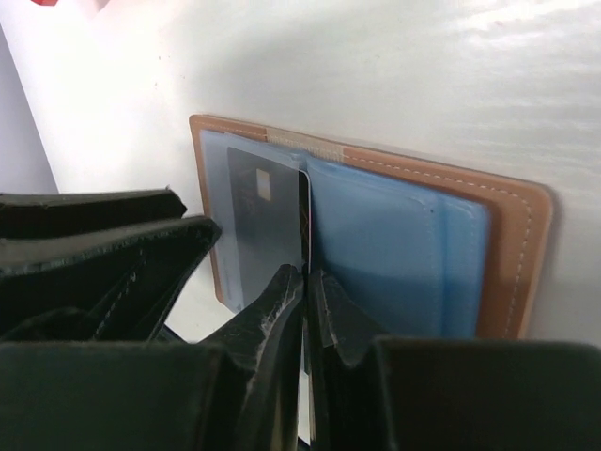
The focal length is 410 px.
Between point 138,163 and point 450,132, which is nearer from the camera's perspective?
point 450,132

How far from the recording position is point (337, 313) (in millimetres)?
95

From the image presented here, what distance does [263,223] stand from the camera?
0.564ft

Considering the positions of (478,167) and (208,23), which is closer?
(478,167)

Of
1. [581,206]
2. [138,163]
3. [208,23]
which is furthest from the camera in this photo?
[138,163]

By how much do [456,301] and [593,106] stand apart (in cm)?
5.6

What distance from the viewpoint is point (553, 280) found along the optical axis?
0.090 m

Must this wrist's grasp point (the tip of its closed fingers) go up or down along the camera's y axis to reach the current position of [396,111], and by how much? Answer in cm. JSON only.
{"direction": "up", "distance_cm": 4.9}

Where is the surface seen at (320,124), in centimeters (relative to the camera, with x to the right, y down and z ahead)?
(0.7, -3.3, 13.4)

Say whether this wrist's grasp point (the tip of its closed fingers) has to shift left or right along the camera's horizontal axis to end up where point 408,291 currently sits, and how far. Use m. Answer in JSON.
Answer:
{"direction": "right", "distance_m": 0.029}

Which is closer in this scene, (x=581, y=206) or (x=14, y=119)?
(x=581, y=206)

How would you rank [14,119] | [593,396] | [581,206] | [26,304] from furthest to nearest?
1. [14,119]
2. [26,304]
3. [581,206]
4. [593,396]

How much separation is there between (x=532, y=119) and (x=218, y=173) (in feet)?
0.455

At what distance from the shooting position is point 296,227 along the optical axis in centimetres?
15.3

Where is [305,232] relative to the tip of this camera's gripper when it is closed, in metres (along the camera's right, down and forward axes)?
(0.000, -0.015, 0.000)

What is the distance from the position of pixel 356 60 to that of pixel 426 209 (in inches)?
1.86

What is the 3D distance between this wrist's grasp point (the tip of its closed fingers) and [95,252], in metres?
0.080

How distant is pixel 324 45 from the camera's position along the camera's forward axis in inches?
4.81

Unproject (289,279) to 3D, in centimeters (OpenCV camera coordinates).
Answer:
(-0.3, 1.6, 12.4)

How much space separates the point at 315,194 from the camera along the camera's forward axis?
0.458 ft

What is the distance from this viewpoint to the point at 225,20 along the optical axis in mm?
156

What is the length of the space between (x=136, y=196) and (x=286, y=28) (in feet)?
0.370

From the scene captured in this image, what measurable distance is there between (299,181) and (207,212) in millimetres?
88

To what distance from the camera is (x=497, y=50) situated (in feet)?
0.278

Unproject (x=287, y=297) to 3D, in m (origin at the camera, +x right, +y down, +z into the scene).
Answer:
(-0.003, 0.019, 0.109)

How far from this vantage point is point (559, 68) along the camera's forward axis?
7.7 cm

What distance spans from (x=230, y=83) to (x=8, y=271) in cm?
10.4
